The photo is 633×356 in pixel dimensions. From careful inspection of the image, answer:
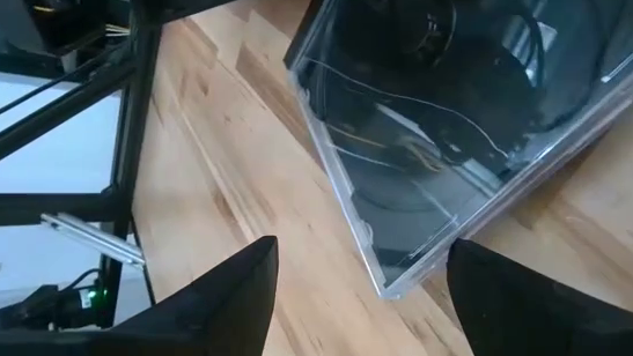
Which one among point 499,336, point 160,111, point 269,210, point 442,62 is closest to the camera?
point 499,336

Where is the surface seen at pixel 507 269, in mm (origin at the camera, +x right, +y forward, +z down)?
(41, 78, 20)

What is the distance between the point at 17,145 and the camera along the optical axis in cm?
44.8

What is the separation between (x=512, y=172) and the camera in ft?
0.38

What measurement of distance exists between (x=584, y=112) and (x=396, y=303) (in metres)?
0.10

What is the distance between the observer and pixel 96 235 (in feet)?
1.75

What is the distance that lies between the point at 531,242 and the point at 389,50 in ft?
0.31

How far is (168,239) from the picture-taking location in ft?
1.43

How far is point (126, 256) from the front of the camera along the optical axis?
525 mm

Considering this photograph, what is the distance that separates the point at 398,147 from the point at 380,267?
0.05m

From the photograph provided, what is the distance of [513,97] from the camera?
117 millimetres

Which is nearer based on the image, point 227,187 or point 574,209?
point 574,209

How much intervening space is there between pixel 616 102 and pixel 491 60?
3.9cm

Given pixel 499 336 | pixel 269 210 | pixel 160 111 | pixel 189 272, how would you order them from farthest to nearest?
1. pixel 160 111
2. pixel 189 272
3. pixel 269 210
4. pixel 499 336

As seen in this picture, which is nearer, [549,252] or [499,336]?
[499,336]

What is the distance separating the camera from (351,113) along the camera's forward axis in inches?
7.08

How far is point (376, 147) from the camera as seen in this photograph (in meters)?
0.17

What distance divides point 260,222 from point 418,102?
0.15 metres

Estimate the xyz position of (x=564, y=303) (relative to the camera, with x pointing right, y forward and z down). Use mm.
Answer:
(43, 63, 22)

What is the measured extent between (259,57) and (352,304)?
0.590 ft

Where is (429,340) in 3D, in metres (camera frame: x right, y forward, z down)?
(0.044, 0.142, 0.063)

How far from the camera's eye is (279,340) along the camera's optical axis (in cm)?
23.2

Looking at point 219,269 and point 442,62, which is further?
point 442,62
